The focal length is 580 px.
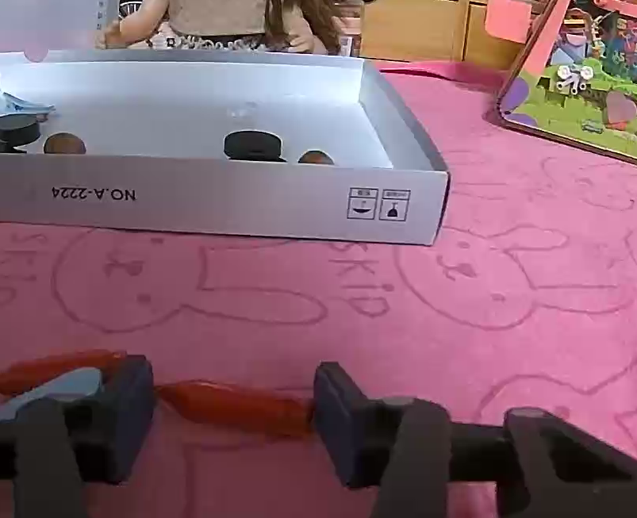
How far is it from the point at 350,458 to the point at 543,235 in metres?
0.23

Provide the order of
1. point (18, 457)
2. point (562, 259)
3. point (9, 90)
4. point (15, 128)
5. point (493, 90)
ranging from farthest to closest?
point (493, 90), point (9, 90), point (15, 128), point (562, 259), point (18, 457)

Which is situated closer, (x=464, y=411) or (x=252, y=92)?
(x=464, y=411)

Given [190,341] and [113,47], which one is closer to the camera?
[190,341]

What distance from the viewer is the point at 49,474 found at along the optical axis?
67mm

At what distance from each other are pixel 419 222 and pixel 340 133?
14.6cm

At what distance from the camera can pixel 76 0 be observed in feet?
1.50

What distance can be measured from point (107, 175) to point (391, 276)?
0.414ft

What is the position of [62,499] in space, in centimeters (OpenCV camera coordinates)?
(-3.0, 2.9, 6.2)

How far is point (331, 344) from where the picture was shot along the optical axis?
0.20 metres

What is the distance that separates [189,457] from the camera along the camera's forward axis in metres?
0.15

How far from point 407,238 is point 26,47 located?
0.40 m

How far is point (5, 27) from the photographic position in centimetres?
45.7

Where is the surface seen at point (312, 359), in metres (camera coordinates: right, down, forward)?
(-0.002, 0.033, 0.195)

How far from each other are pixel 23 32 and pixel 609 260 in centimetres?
49.7

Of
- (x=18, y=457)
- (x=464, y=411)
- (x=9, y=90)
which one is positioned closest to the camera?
(x=18, y=457)

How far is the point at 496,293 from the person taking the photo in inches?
9.46

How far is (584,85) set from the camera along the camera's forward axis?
40.8 cm

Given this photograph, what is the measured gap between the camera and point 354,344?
205mm

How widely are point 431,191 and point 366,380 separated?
0.10 metres

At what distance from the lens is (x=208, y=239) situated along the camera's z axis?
9.96 inches

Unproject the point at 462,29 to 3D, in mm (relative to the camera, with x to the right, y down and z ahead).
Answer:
(155, -235, 573)

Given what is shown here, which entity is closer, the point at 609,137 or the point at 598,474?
the point at 598,474
